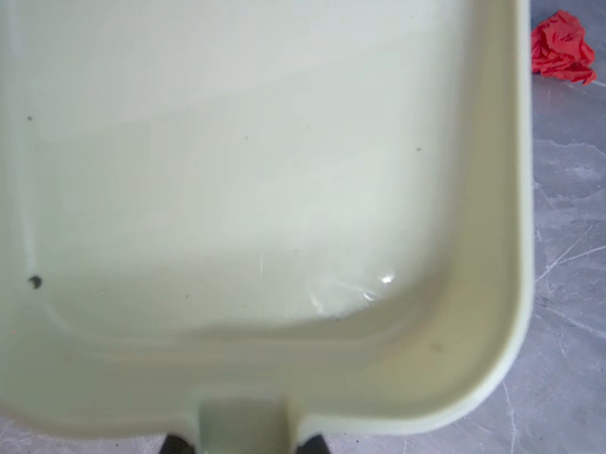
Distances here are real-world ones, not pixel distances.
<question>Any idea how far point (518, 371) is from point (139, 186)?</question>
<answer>Close to 38.6 centimetres.</answer>
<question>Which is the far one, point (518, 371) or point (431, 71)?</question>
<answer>Point (518, 371) is further.</answer>
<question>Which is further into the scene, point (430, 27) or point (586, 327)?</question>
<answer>I'd go with point (586, 327).</answer>
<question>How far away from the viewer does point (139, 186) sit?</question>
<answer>9.7 centimetres.</answer>
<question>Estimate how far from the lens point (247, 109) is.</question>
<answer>It's about 10.1 centimetres away.</answer>
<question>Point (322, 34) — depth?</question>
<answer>Point (322, 34) sits about 10.4 centimetres away.</answer>
